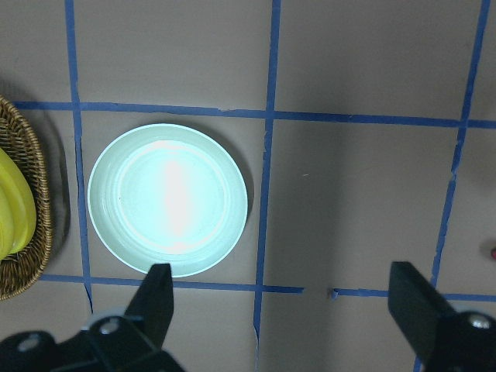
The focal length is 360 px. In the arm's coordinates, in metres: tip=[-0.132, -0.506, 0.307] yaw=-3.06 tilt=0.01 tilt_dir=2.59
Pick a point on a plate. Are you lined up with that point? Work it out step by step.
Plate: pixel (167, 201)
Where the gripper would land: (266, 164)
Offset right in the picture ~ -0.128 m
Offset up in the picture ~ -0.045 m
Picture right, in the arm's axes = (cos(yaw), sin(yaw)) = (cos(-3.06), sin(-3.06)) = (-0.997, -0.082)
Picture up, in the arm's axes = (-sin(yaw), cos(yaw)) = (0.082, -0.997)
Move = offset right * picture right + offset up * picture up = -0.128 * (-0.997, -0.082) + (-0.045) * (0.082, -0.997) = (0.124, 0.055) m
Goal = tip + move = (-0.132, -0.506) + (0.124, 0.055) = (-0.008, -0.451) m
Length of the move = sqrt(0.124**2 + 0.055**2) = 0.136 m
Lined up (within 0.02 m)? 0.136 >= 0.02, so no
